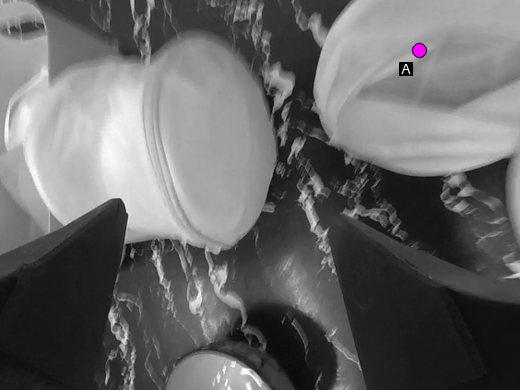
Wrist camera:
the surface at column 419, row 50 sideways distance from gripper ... Right: 0.117 metres.
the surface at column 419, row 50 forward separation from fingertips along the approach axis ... 0.113 metres.
